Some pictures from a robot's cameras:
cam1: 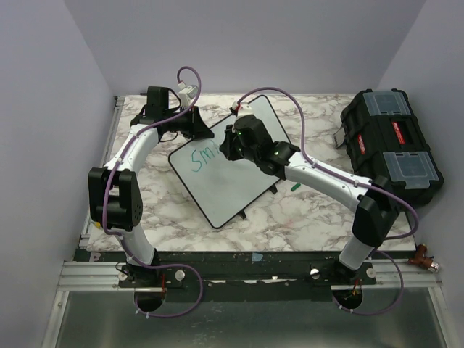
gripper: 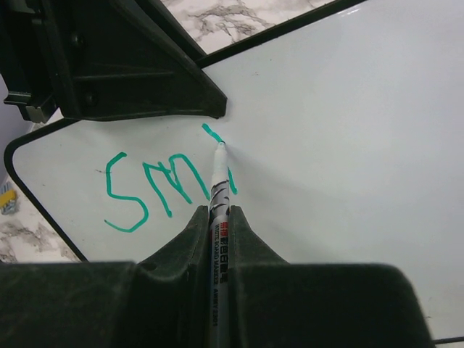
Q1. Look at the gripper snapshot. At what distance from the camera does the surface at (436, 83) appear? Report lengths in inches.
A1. 6.1 in

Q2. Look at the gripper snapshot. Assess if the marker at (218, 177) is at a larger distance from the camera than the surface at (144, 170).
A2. no

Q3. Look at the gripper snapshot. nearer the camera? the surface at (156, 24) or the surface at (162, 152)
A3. the surface at (156, 24)

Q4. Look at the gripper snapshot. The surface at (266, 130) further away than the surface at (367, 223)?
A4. no

